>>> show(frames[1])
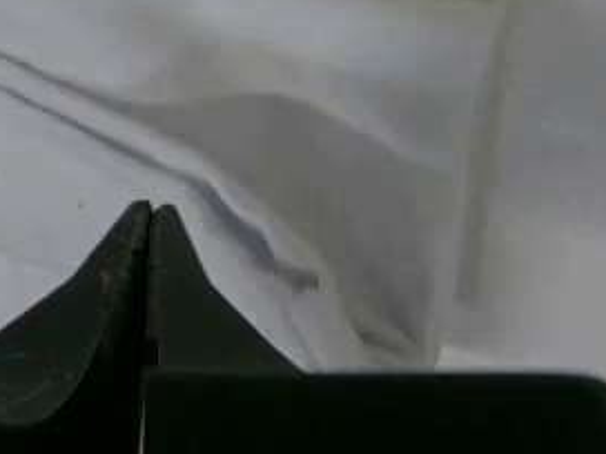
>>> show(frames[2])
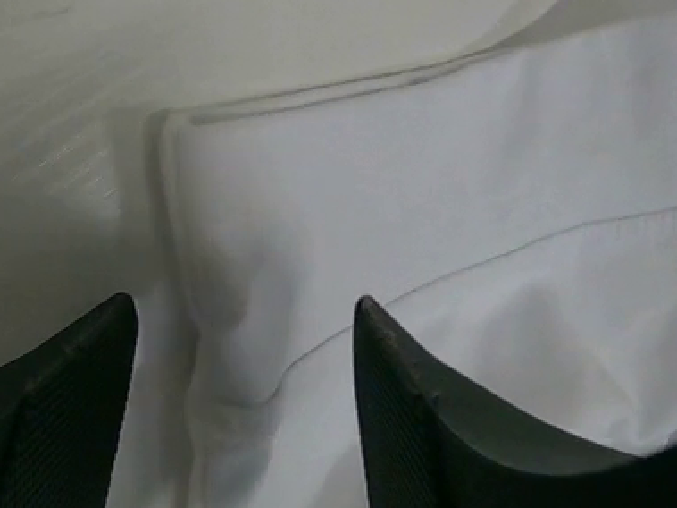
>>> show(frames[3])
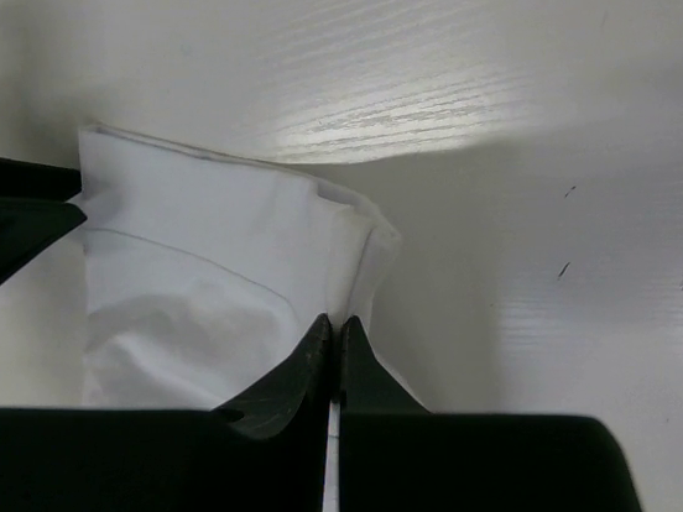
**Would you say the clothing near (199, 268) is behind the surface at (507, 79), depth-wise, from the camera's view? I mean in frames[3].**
yes

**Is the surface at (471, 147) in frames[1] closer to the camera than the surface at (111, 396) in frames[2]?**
no

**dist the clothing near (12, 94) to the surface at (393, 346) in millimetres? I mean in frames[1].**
122

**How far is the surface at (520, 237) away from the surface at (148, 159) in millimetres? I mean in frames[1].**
94

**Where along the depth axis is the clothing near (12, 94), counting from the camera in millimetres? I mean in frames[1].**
225

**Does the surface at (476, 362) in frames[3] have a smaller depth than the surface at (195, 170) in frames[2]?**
no

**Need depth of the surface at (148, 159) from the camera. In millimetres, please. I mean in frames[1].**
226

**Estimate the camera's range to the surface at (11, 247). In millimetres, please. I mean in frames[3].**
285

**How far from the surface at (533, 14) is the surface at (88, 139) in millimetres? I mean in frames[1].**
114

